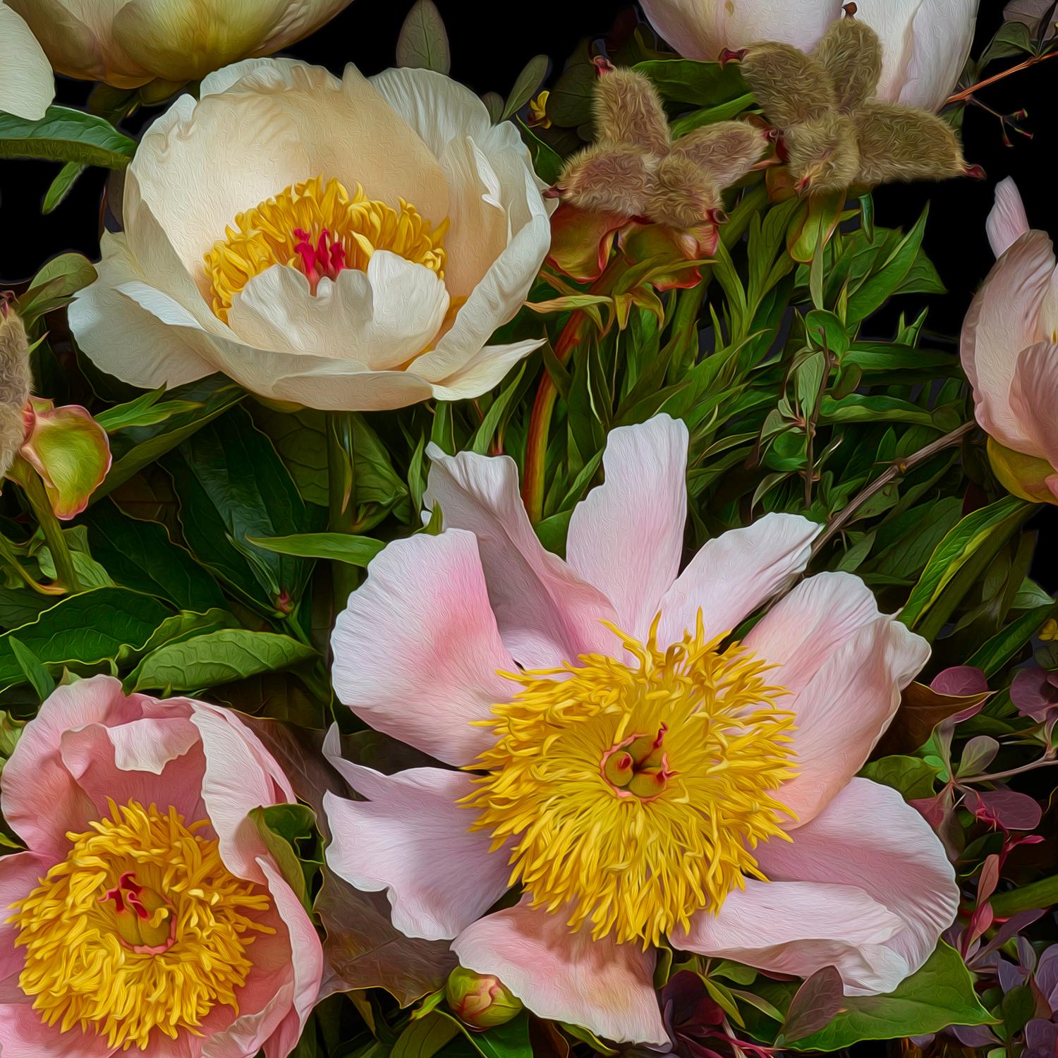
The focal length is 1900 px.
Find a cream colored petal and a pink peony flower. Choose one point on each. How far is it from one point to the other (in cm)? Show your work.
Cream colored petal: pixel (276, 148), depth ≈ 48.1 cm
Pink peony flower: pixel (630, 746), depth ≈ 45.2 cm
Offset in the image plane ≈ 17.2 cm
Depth offset = 48.1 - 45.2 = 2.9 cm
Straight-line distance = √(offset in the image plane² + depth offset²) = √(17.2² + 2.9²) = 17.4 cm
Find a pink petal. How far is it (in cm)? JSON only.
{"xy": [424, 647], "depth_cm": 43.8}
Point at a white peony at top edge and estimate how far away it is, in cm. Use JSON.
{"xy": [349, 305], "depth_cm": 42.0}
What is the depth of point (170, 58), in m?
0.471
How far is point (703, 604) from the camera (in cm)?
45.8
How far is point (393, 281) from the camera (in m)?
0.424
